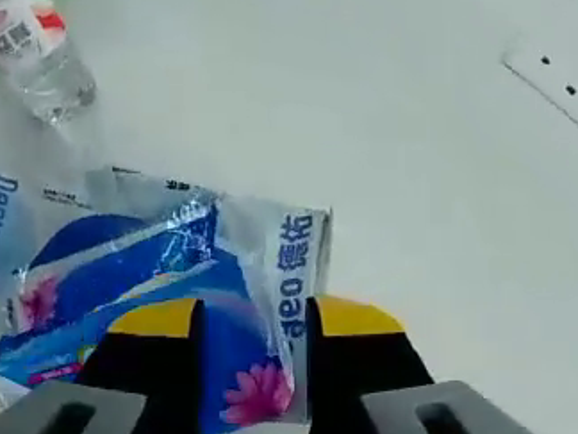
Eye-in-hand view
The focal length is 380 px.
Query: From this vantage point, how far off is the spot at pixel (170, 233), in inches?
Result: 7.1 in
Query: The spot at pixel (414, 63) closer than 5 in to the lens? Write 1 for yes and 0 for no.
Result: 0
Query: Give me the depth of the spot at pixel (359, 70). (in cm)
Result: 24.4 cm
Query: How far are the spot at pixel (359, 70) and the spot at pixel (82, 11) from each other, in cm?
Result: 28.0 cm
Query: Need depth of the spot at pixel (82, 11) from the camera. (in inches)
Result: 11.6 in
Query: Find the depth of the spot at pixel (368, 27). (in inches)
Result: 10.3 in
